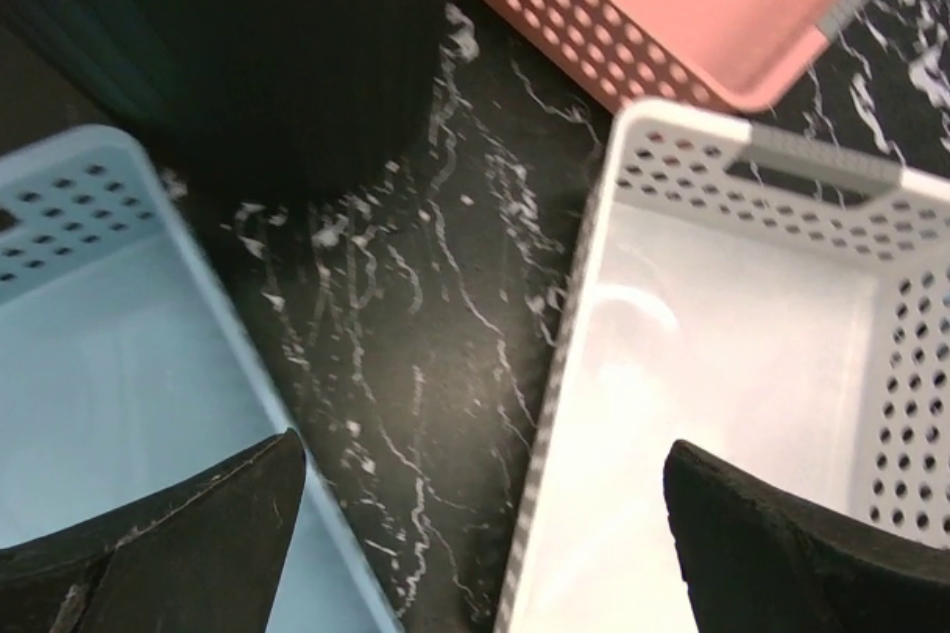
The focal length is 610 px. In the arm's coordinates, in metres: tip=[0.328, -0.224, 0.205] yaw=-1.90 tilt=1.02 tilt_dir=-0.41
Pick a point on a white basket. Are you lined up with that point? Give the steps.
White basket: pixel (796, 334)
Where the gripper would land if lowered vertically: (441, 462)
Gap right in the picture ≈ 0.212 m
Gap up in the picture ≈ 0.077 m
Picture right, in the arm's axes = (cos(yaw), sin(yaw)) = (cos(-1.90), sin(-1.90)) = (-0.323, -0.946)
Picture up, in the arm's axes = (-sin(yaw), cos(yaw)) = (0.946, -0.323)
Move = gap right × picture right + gap up × picture up = 0.212 × (-0.323, -0.946) + 0.077 × (0.946, -0.323) = (0.004, -0.225) m
New position = tip + move = (0.328, -0.224) + (0.004, -0.225) = (0.332, -0.449) m
Length of the move = √(0.004² + (-0.225)²) = 0.225 m
Lined up (within 0.02 m)? 0.225 ≥ 0.02, so no
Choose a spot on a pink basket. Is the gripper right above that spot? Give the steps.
Pink basket: pixel (723, 55)
Where the gripper would land if lowered vertically: (441, 462)
Gap right in the picture ≈ 0.172 m
Gap up in the picture ≈ 0.254 m
Picture right, in the arm's axes = (cos(yaw), sin(yaw)) = (cos(-1.90), sin(-1.90)) = (-0.323, -0.946)
Picture up, in the arm's axes = (-sin(yaw), cos(yaw)) = (0.946, -0.323)
Move = gap right × picture right + gap up × picture up = 0.172 × (-0.323, -0.946) + 0.254 × (0.946, -0.323) = (0.185, -0.245) m
New position = tip + move = (0.328, -0.224) + (0.185, -0.245) = (0.513, -0.469) m
Length of the move = √(0.185² + (-0.245)²) = 0.307 m
Lined up (within 0.02 m)? 0.307 ≥ 0.02, so no
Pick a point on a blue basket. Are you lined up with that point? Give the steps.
Blue basket: pixel (133, 378)
Where the gripper would land if lowered vertically: (441, 462)
Gap right in the picture ≈ -0.165 m
Gap up in the picture ≈ 0.043 m
Picture right, in the arm's axes = (cos(yaw), sin(yaw)) = (cos(-1.90), sin(-1.90)) = (-0.323, -0.946)
Picture up, in the arm's axes = (-sin(yaw), cos(yaw)) = (0.946, -0.323)
Move = gap right × picture right + gap up × picture up = -0.165 × (-0.323, -0.946) + 0.043 × (0.946, -0.323) = (0.094, 0.142) m
New position = tip + move = (0.328, -0.224) + (0.094, 0.142) = (0.422, -0.082) m
Length of the move = √(0.094² + 0.142²) = 0.170 m
Lined up (within 0.02 m)? 0.170 ≥ 0.02, so no
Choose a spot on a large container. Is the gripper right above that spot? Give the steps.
Large container: pixel (278, 100)
Where the gripper would land if lowered vertically: (441, 462)
Gap right in the picture ≈ -0.071 m
Gap up in the picture ≈ 0.135 m
Picture right, in the arm's axes = (cos(yaw), sin(yaw)) = (cos(-1.90), sin(-1.90)) = (-0.323, -0.946)
Picture up, in the arm's axes = (-sin(yaw), cos(yaw)) = (0.946, -0.323)
Move = gap right × picture right + gap up × picture up = -0.071 × (-0.323, -0.946) + 0.135 × (0.946, -0.323) = (0.151, 0.024) m
New position = tip + move = (0.328, -0.224) + (0.151, 0.024) = (0.479, -0.200) m
Length of the move = √(0.151² + 0.024²) = 0.153 m
Lined up (within 0.02 m)? 0.153 ≥ 0.02, so no
